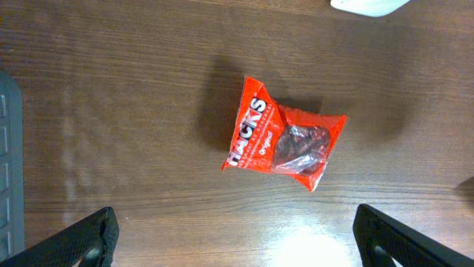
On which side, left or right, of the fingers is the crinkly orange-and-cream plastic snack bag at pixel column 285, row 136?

right

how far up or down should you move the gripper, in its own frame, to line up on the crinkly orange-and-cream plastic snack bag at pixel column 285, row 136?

0.064 m down

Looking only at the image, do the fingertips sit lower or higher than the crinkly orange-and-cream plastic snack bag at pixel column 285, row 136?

lower

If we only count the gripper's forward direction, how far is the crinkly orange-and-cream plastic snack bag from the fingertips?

0.201 m

